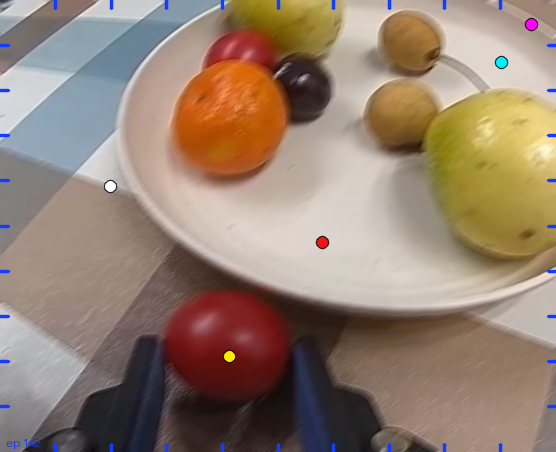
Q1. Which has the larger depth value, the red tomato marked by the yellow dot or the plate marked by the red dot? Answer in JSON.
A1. {"estimate": "plate"}

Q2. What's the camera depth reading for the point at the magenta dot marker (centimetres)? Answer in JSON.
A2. {"estimate_cm": 21.2}

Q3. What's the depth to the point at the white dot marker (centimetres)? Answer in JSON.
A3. {"estimate_cm": 20.1}

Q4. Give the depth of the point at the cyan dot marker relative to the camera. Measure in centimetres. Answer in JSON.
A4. {"estimate_cm": 22.4}

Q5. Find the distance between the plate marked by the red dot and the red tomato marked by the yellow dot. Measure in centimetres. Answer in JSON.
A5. {"estimate_cm": 6.6}

